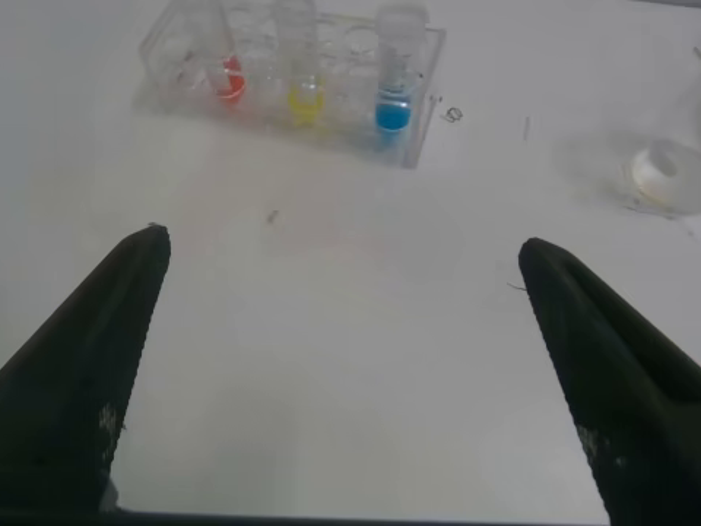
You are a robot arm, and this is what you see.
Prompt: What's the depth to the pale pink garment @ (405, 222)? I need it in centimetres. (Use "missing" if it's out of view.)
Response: missing

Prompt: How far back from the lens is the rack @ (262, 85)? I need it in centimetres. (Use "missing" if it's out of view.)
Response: 43.0 cm

